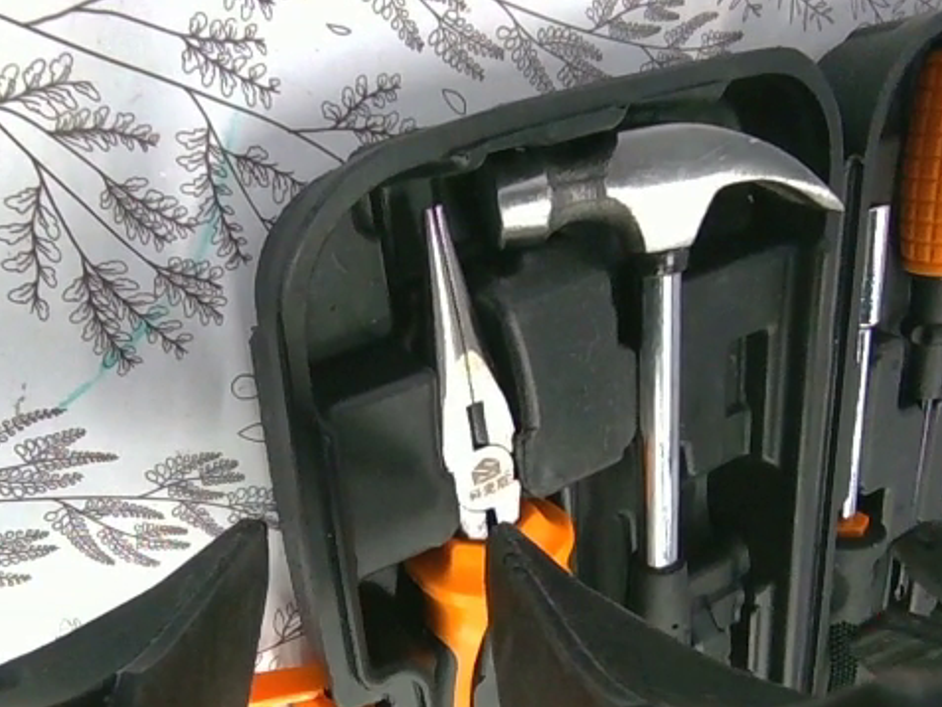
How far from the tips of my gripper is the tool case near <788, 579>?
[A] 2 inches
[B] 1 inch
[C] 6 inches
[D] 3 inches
C
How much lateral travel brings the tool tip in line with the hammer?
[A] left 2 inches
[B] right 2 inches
B
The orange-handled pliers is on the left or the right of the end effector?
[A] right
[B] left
A
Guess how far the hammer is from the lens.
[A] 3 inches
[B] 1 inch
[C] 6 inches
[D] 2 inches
C
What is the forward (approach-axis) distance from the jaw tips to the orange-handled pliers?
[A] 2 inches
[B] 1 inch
B
